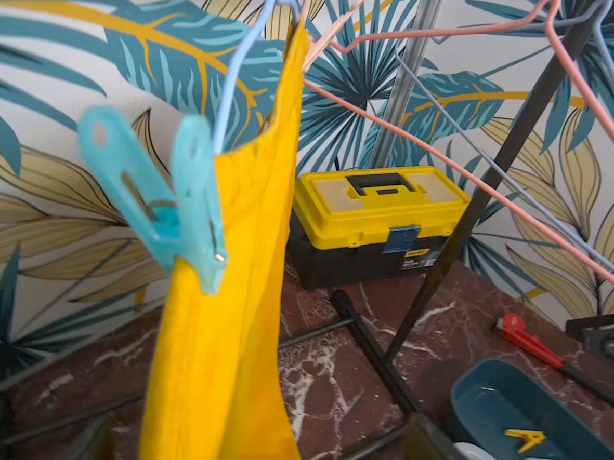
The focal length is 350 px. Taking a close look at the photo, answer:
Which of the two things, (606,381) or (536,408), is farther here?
(606,381)

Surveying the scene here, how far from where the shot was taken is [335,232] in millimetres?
625

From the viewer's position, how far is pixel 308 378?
0.586 m

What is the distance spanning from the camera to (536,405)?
607 mm

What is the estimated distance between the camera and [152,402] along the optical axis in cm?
7.0

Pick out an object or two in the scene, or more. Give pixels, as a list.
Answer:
- teal clothespin (165, 207)

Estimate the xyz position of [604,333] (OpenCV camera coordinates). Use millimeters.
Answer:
(238, 79, 322)

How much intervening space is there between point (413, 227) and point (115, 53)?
0.551m

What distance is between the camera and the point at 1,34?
0.987 feet

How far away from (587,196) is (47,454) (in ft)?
3.170

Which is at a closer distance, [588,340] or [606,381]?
[588,340]

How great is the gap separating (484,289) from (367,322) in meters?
0.314

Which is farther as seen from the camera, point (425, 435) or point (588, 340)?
point (588, 340)

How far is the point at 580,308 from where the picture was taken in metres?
0.799

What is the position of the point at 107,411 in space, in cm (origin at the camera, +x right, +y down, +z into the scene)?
(-29.2, 24.9, 47.1)

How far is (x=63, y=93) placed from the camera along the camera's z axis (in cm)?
36.5

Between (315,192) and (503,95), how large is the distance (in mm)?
420

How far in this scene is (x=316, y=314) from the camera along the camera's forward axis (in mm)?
688
